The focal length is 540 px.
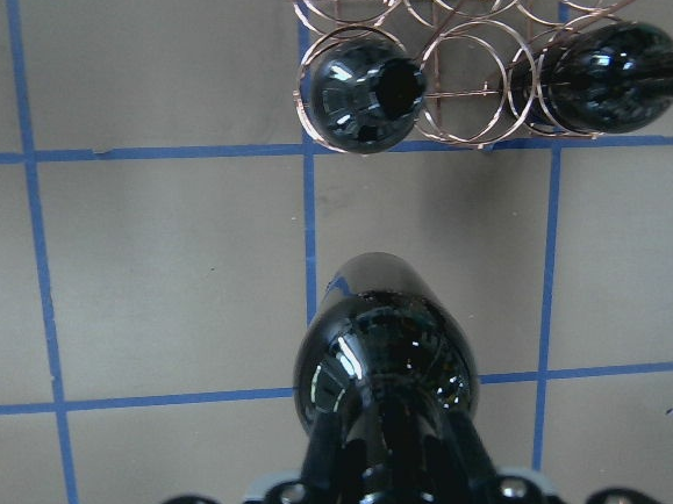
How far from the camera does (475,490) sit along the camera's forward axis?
112mm

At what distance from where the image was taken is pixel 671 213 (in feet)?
1.746

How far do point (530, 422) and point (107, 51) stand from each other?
54.9 centimetres

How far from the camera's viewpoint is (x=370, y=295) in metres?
0.213

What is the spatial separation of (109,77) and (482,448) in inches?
18.07

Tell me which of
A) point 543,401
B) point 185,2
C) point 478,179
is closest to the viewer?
point 185,2

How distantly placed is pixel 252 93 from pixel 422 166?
17.0 centimetres

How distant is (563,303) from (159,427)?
1.399ft

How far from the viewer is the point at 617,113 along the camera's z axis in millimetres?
339

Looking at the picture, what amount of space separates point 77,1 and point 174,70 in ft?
0.313

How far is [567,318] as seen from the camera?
54.8 cm

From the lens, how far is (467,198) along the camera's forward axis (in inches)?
20.26

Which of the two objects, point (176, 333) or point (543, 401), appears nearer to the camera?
point (176, 333)

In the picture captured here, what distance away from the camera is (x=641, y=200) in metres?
0.527

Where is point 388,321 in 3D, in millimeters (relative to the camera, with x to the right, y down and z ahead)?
(19, 25, 196)

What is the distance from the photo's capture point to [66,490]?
0.552m

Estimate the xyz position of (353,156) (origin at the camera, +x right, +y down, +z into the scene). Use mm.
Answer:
(16, -90, 499)

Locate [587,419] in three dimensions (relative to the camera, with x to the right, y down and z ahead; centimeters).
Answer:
(27.2, 18.2, 57.4)

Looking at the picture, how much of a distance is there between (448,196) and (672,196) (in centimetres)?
23.2

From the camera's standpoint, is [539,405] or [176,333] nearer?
[176,333]

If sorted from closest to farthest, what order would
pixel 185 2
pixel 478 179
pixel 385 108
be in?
1. pixel 385 108
2. pixel 185 2
3. pixel 478 179

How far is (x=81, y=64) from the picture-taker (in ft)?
1.534
